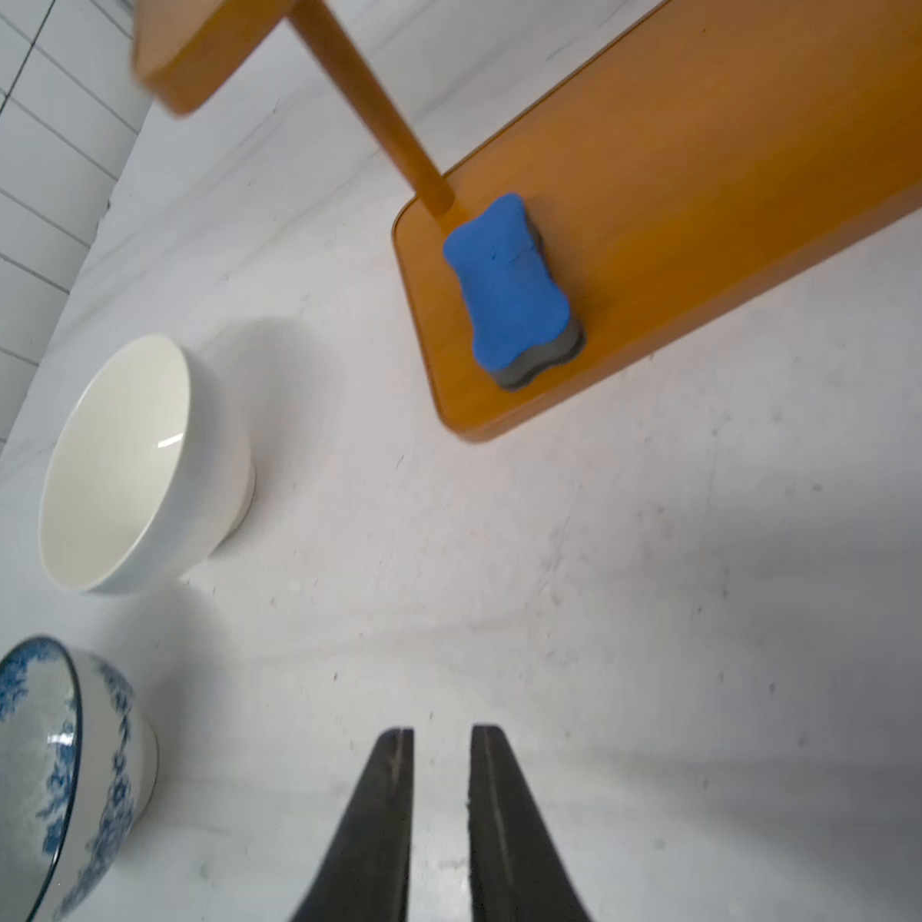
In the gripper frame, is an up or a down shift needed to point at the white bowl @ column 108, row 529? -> For pointing at the white bowl @ column 108, row 529, the required vertical shift in the tool frame is down.
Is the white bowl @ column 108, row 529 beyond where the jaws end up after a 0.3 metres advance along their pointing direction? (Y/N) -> N
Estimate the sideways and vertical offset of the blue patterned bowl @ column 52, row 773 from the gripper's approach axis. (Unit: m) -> Shift 0.203 metres to the left and 0.168 metres down.
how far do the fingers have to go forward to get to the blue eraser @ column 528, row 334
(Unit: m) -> 0.121 metres in the pointing direction.
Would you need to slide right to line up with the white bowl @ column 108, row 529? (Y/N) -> N
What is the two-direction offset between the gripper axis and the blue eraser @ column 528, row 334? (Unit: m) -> To line the gripper up with the blue eraser @ column 528, row 334 in its own frame, it should move 0.030 metres to the right and 0.043 metres up.
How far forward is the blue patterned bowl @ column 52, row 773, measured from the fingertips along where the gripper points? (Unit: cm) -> Roughly 10.8 centimetres ahead of the tips.
